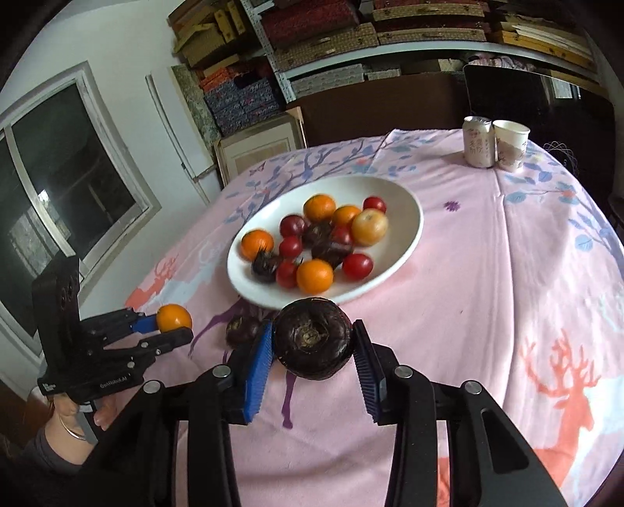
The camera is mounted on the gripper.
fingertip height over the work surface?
8.4 centimetres
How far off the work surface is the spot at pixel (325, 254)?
3.8 centimetres
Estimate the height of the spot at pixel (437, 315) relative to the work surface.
0.0 centimetres
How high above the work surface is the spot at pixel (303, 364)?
9.8 centimetres
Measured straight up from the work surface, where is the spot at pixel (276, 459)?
0.0 centimetres
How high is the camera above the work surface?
19.5 centimetres
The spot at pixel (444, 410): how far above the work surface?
11.0 centimetres
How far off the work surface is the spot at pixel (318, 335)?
10.1 centimetres
